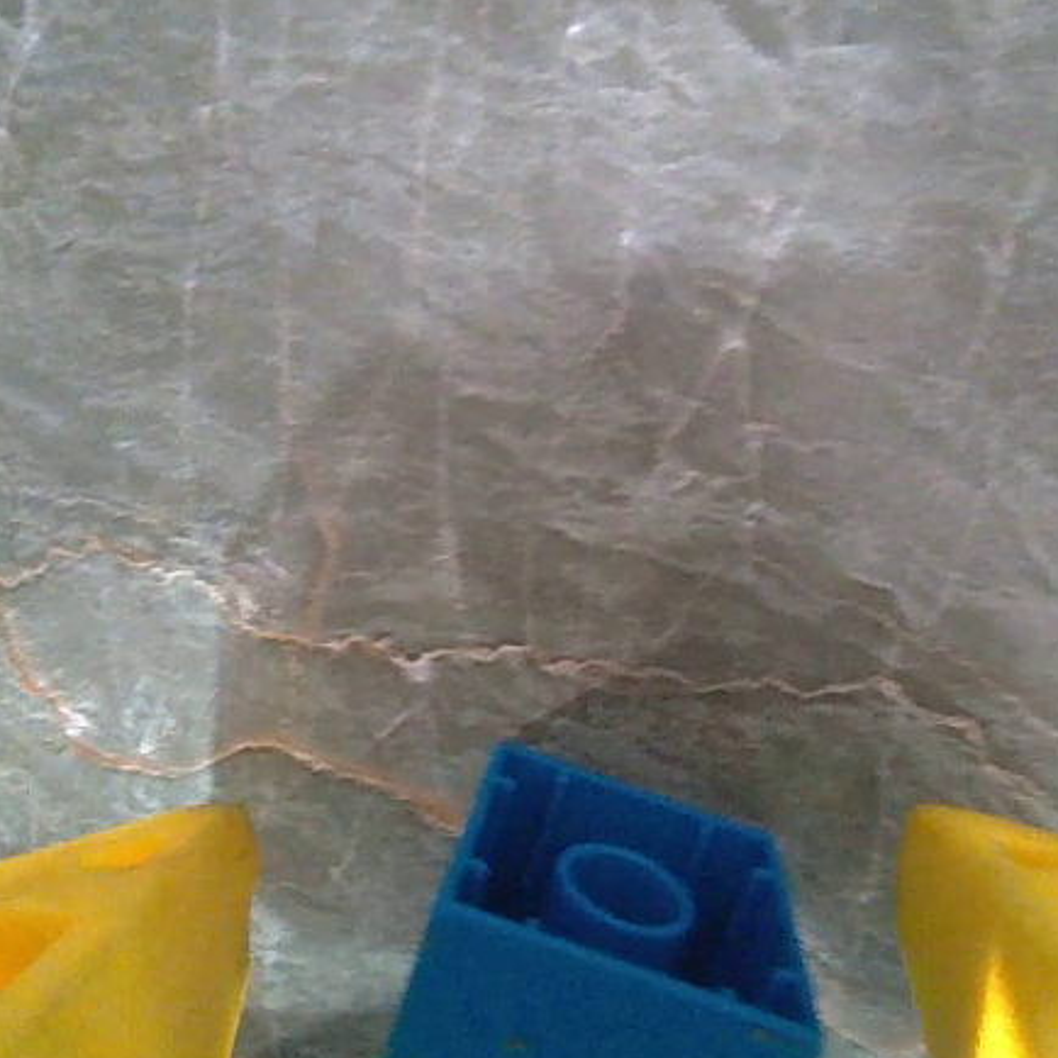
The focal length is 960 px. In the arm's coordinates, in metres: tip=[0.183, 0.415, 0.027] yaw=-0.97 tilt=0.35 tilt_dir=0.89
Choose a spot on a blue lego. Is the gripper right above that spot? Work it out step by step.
Blue lego: pixel (605, 932)
Spot straight below the gripper: (579, 852)
Offset right in the image ≈ 0.004 m
Offset up in the image ≈ 0.001 m
Image right, in the arm's axes = (cos(yaw), sin(yaw)) = (cos(-0.97), sin(-0.97)) = (0.565, -0.825)
Image up, in the arm's axes = (-sin(yaw), cos(yaw)) = (0.825, 0.565)
Move = offset right × image right + offset up × image up = 0.004 × (0.565, -0.825) + 0.001 × (0.825, 0.565) = (0.003, -0.003) m
Goal = tip + move = (0.183, 0.415) + (0.003, -0.003) = (0.186, 0.412) m
Length of the move = √(0.003² + (-0.003)²) = 0.004 m
Lined up (within 0.02 m)? 0.004 < 0.02, so yes
